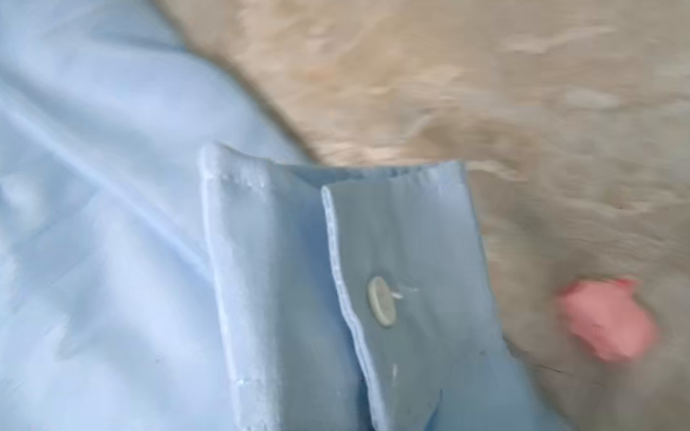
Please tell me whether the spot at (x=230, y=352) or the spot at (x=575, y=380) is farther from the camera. The spot at (x=575, y=380).
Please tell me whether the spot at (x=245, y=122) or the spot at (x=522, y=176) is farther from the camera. The spot at (x=522, y=176).
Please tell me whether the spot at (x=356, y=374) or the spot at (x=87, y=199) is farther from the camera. The spot at (x=87, y=199).
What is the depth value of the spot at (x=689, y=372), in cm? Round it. About 32 centimeters.
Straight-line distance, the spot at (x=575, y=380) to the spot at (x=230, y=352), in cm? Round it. About 26 centimeters.
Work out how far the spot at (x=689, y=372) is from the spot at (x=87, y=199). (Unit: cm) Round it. About 33 centimeters.
